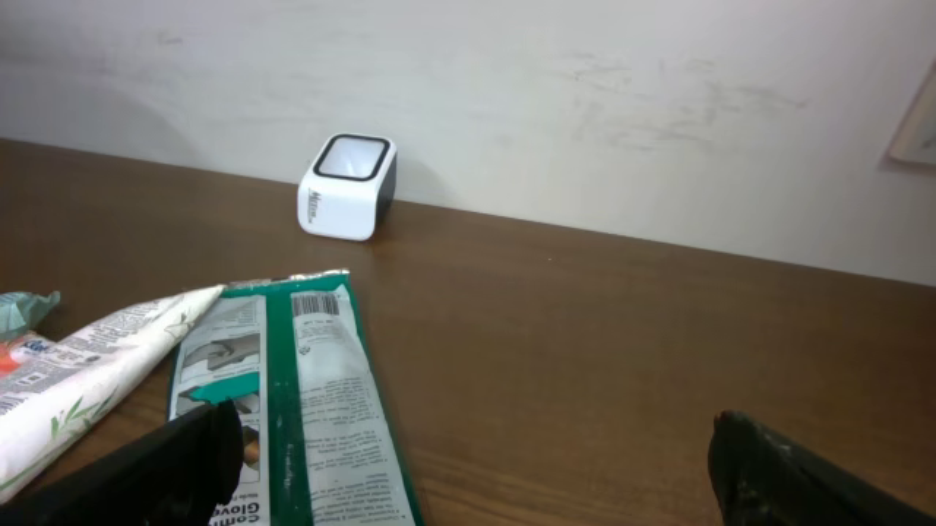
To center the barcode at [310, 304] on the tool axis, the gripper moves 13.1 cm to the left and 12.7 cm down.
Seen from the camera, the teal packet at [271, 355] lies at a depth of 33.9 cm.
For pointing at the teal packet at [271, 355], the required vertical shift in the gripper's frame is down.
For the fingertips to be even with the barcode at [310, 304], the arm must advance 27.5 cm.
